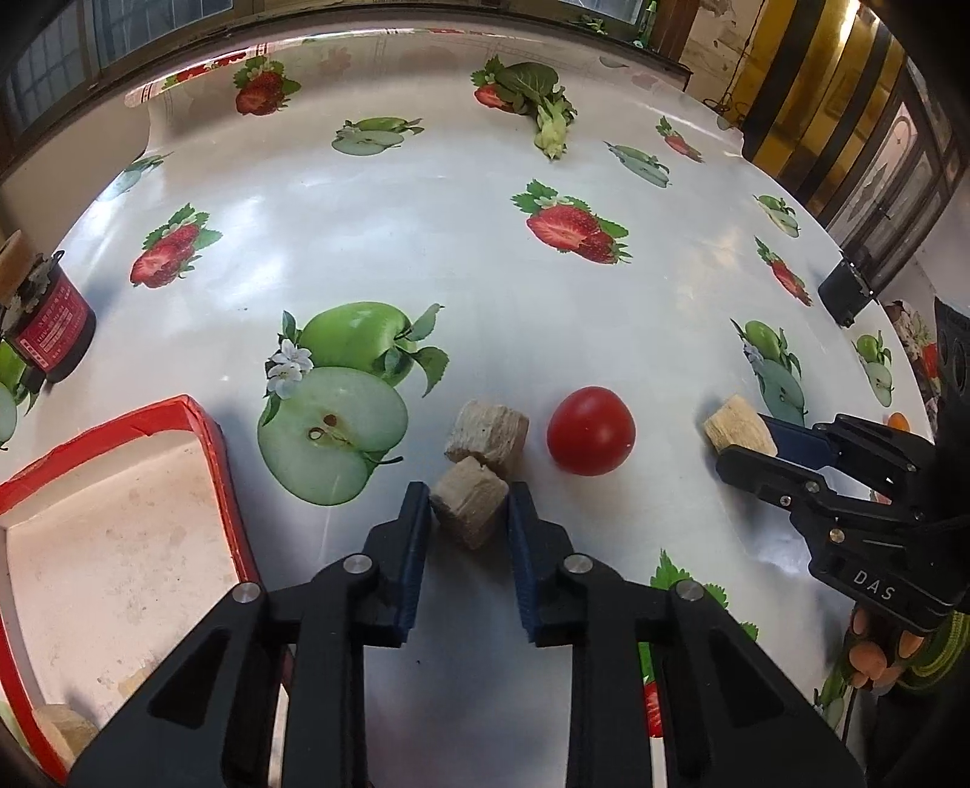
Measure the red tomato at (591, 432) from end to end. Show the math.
Physical size ≈ 3.2 cm
Edges: (555, 461), (625, 406)
Apparent size = √((625 - 555)² + (461 - 406)²) = 89 px
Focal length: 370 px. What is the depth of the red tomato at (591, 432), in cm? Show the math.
Depth = focal length · physical size / apparent size = 370 · 3.2 / 89 = 13.3 cm
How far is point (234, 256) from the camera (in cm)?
17.6
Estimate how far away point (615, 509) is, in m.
0.14
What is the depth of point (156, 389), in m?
0.13
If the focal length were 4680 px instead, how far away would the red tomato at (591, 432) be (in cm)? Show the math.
Depth = focal length · physical size / apparent size = 4680 · 3.2 / 89 = 168.3 cm
